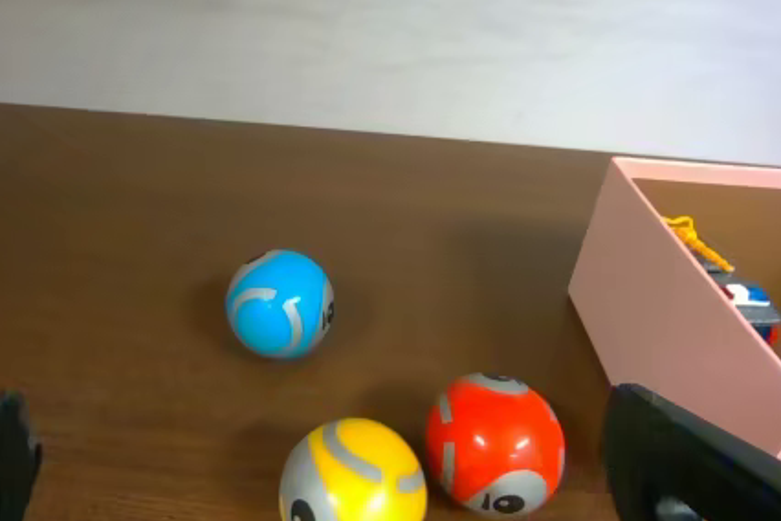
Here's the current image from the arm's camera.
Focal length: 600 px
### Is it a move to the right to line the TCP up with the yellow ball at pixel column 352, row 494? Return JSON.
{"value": true}

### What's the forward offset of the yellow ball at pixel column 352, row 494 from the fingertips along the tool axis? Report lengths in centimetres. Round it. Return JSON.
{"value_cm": 8}

